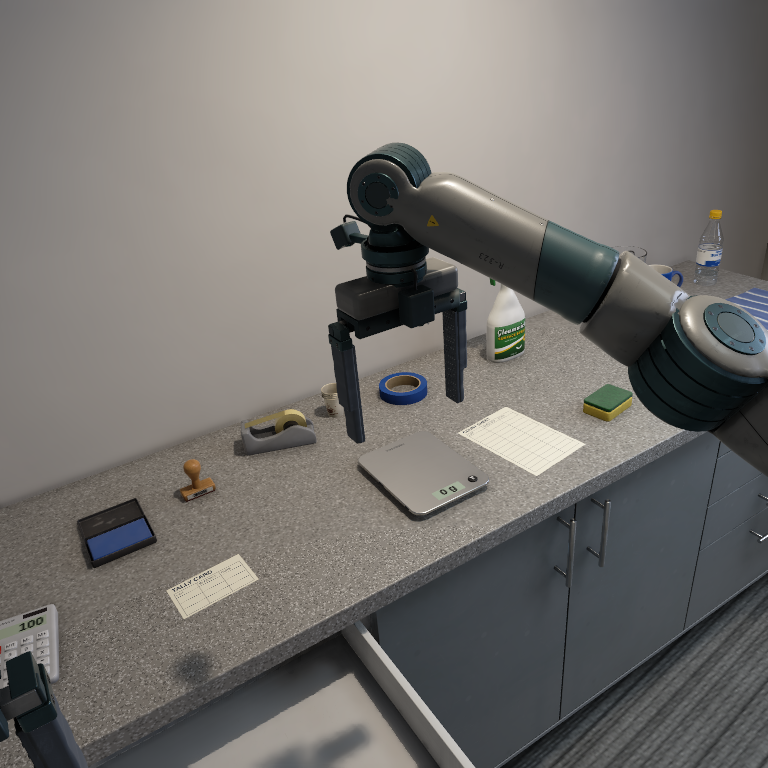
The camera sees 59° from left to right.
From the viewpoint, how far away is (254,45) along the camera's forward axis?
1.24 meters

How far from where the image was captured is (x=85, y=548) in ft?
3.88

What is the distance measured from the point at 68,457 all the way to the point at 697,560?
1509 millimetres

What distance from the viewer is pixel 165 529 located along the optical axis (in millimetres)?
1212

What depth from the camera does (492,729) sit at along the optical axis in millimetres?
1482

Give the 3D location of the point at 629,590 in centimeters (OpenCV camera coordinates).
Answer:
(57.6, 48.4, 158.2)

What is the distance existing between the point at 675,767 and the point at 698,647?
399 millimetres

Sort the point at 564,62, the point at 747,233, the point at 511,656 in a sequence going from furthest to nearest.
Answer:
the point at 747,233 > the point at 564,62 > the point at 511,656

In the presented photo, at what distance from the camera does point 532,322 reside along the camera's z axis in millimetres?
1865

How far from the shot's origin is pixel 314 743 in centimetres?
99.3

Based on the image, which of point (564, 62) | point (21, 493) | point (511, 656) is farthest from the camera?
point (564, 62)

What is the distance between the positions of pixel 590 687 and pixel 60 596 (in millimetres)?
1251

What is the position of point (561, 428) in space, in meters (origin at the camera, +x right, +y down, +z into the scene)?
(0.367, 0.092, 1.397)

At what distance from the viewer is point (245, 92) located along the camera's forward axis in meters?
1.26

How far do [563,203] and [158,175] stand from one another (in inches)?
41.93

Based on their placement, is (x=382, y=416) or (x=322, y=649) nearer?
(x=322, y=649)

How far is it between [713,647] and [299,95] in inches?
73.22

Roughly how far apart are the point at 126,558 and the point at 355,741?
48.6cm

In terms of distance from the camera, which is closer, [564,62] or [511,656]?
[511,656]

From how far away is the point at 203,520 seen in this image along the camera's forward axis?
1226mm

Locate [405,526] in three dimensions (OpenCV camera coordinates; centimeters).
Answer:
(3.7, 24.7, 116.9)

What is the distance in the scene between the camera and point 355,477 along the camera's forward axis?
4.279 ft

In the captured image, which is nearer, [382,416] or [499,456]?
[499,456]
